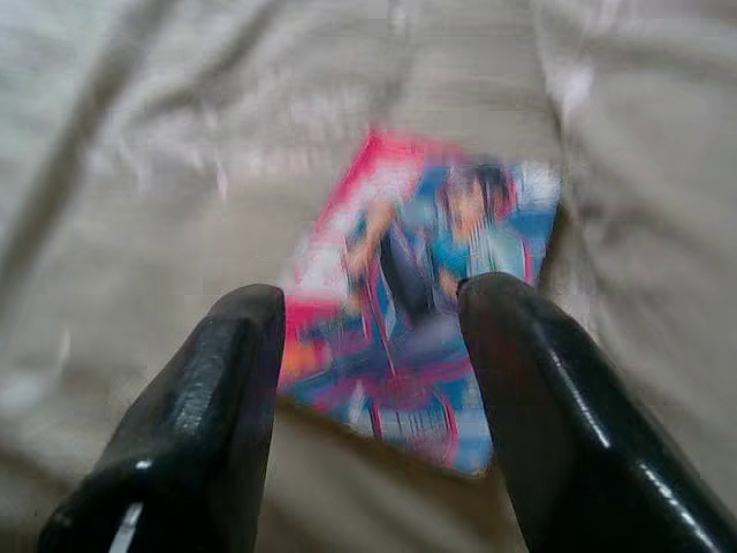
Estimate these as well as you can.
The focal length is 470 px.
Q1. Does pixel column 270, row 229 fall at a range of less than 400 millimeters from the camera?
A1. Yes.

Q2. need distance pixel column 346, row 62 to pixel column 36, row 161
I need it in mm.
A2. 262 millimeters

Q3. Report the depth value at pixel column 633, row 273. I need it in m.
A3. It's about 0.246 meters away.

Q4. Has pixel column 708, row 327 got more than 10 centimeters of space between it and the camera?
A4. Yes.

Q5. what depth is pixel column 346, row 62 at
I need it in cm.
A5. That's 40.7 centimeters.

